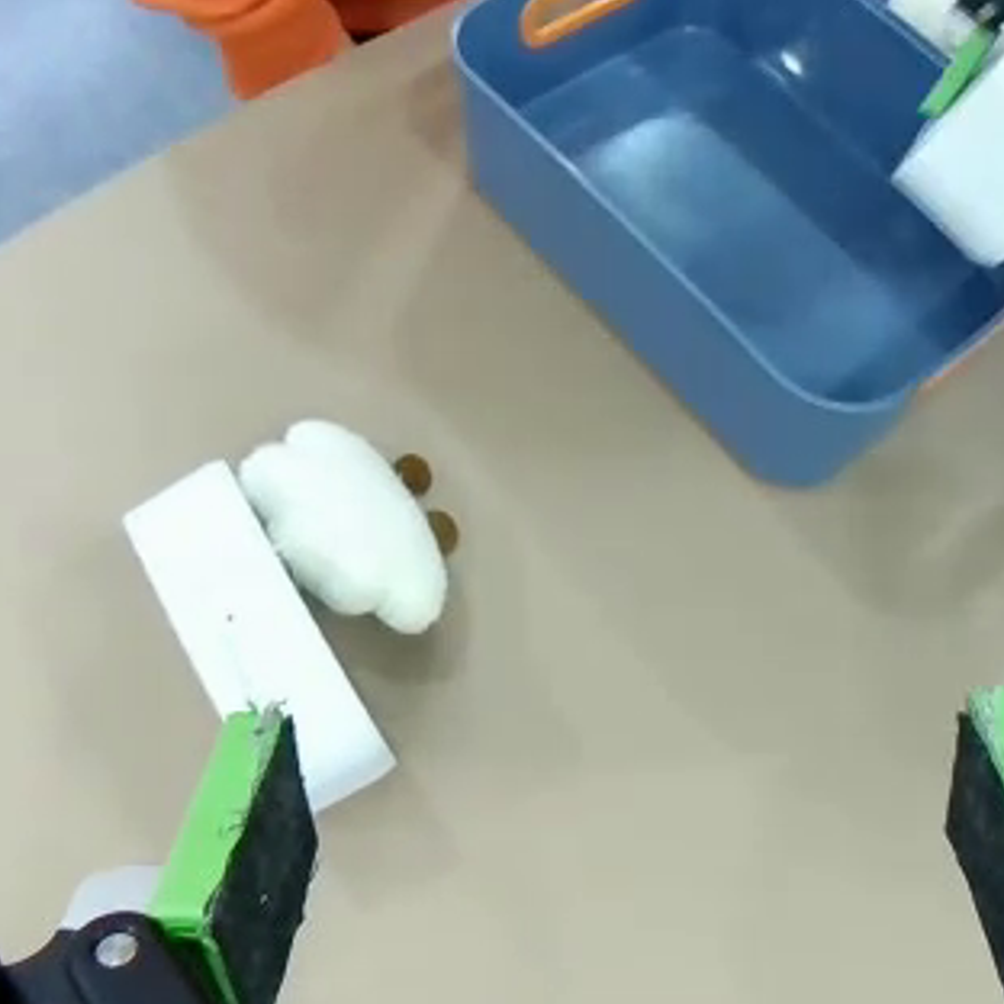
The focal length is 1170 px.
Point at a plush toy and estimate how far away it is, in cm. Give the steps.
Position in the image: (358, 545)
Edges: (300, 422), (424, 629)
Apparent span = √((424 − 300)² + (629 − 422)²) = 241 px
True span ≈ 10.2 cm
Distance from the camera = focal length × true span ÷ apparent span = 1170 × 10.2 ÷ 241 = 49.5 cm
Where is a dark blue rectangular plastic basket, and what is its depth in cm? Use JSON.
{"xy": [693, 111], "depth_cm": 63.3}
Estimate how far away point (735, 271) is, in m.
0.585
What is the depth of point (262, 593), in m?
0.414
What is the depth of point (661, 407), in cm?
55.0
